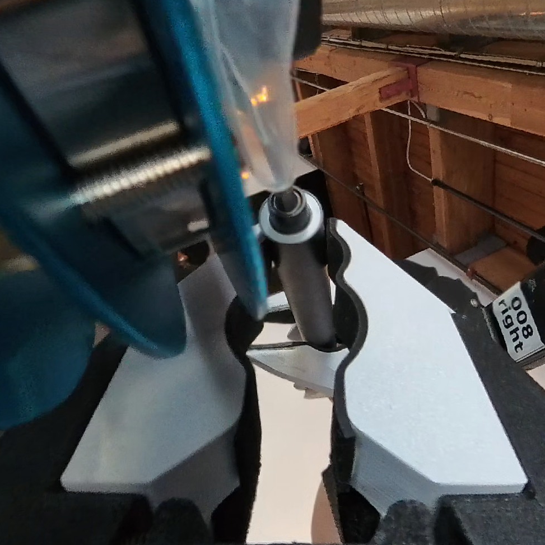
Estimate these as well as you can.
Input: Which of the spot at pixel [442, 376] and the dark screwdriver at [304, 288] is at the greater distance from the camera?
Output: The dark screwdriver at [304, 288]
Input: Find the distance between the spot at pixel [108, 449] and the dark screwdriver at [304, 288].
Output: ~8.3 cm
Input: Guess how far the spot at pixel [375, 355] is from the lens.
Output: ~8.3 cm
Input: Which would the camera see as farther away: the spot at pixel [111, 351] or the spot at pixel [480, 192]?
Output: The spot at pixel [480, 192]
Input: Estimate how far from the lens the spot at pixel [108, 449] is.
Output: ~7.1 cm
Input: Give me the direct distance from the spot at pixel [375, 355] to the spot at pixel [111, 351].
Output: ~5.0 cm
Input: Measure how far the spot at pixel [409, 55] and the spot at pixel [480, 192] are from each other.
Output: ~114.1 cm
